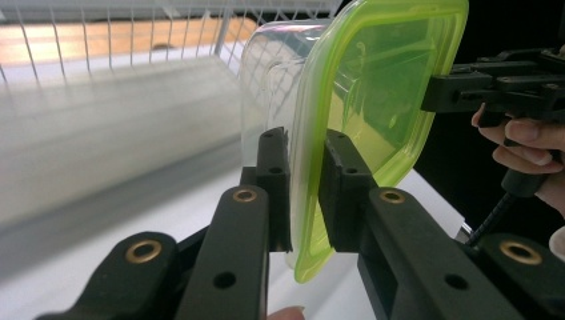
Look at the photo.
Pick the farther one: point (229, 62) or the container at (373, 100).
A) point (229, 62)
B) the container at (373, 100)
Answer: A
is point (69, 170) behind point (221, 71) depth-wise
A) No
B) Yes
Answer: A
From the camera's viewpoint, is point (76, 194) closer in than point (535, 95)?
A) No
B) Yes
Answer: A
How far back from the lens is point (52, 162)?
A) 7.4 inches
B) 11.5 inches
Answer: B
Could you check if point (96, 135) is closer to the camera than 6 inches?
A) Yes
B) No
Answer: B
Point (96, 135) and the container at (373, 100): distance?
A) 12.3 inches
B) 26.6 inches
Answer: A
